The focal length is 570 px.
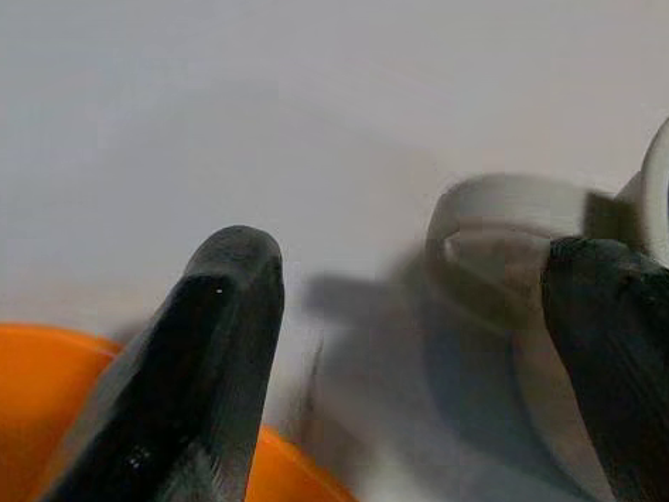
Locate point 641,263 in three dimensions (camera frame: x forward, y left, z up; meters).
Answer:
(0.081, -0.045, -0.002)

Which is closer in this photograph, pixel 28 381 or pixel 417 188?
pixel 28 381

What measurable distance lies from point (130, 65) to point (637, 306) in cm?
18.1

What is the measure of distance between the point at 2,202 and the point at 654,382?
0.179 metres

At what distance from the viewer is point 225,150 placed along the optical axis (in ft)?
0.609

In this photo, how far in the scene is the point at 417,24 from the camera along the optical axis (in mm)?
210

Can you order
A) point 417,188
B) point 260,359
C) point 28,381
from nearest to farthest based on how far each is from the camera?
point 260,359 < point 28,381 < point 417,188

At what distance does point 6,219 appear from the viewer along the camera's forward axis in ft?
0.574

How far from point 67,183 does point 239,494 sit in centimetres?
13.3

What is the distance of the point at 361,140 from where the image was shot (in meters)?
0.188

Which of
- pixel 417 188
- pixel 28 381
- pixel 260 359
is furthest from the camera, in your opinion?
pixel 417 188

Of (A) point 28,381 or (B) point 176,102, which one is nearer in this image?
(A) point 28,381

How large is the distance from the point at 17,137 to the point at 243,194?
74 millimetres

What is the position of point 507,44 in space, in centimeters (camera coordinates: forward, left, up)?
(20.8, -6.5, 7.8)

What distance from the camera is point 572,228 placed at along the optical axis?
0.102 meters

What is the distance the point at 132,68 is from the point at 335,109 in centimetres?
7.2

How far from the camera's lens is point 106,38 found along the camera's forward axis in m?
0.202

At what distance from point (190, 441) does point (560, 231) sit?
7.3 cm

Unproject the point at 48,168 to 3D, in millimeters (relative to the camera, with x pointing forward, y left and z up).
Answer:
(181, 88, 26)

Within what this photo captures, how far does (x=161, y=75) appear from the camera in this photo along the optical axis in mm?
196

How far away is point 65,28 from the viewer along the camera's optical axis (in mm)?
203

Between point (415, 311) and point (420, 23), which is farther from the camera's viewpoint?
point (420, 23)

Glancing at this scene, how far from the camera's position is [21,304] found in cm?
16.4
